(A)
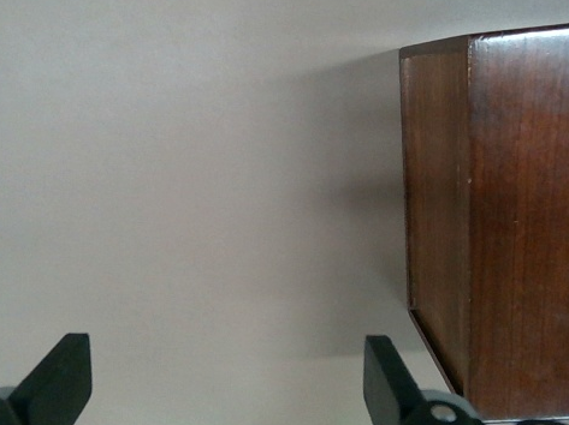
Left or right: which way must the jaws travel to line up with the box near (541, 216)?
Right.
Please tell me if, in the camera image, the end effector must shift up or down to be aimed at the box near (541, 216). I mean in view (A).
Up.
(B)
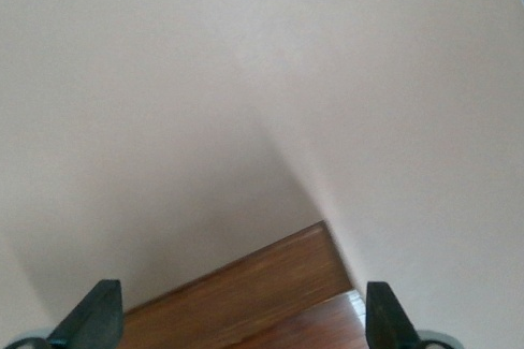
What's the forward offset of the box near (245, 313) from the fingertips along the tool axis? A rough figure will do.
About 9 inches.
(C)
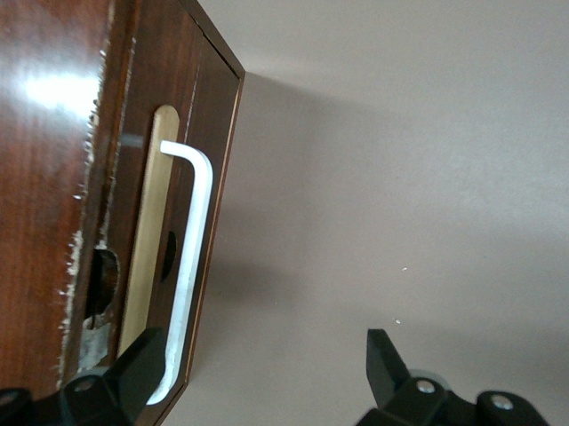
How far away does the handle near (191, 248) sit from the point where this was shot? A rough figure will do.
About 8 inches.
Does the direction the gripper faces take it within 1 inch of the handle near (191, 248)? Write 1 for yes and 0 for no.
0
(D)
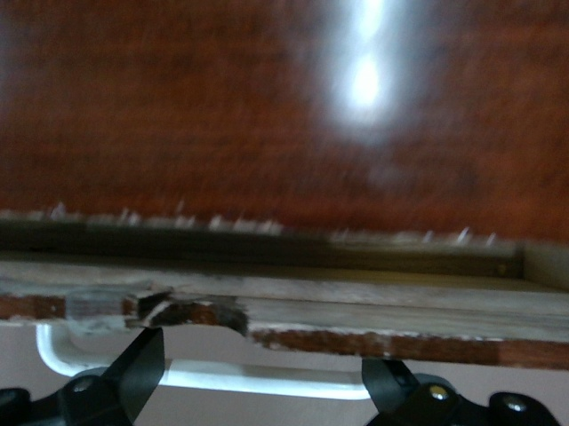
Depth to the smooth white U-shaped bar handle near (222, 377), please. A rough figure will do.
About 6 inches.
